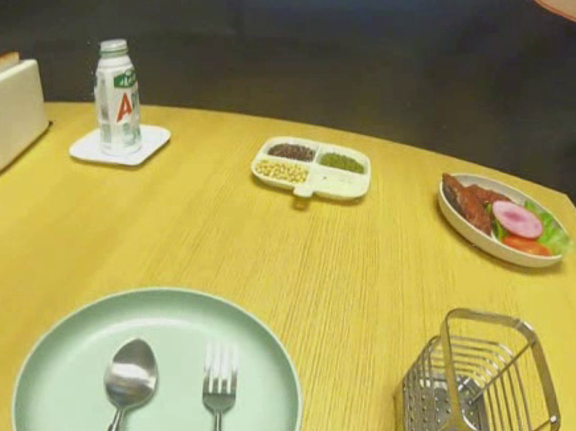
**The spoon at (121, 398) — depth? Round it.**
0.26 m

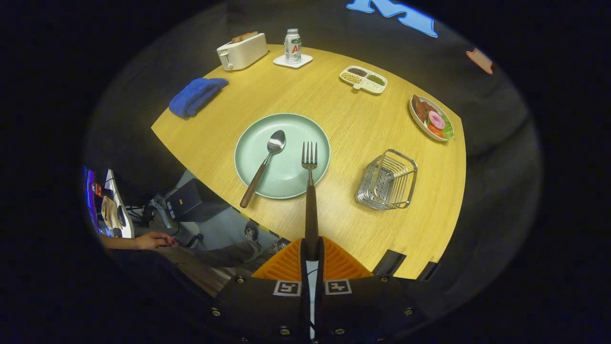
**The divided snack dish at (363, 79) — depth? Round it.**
0.43 m

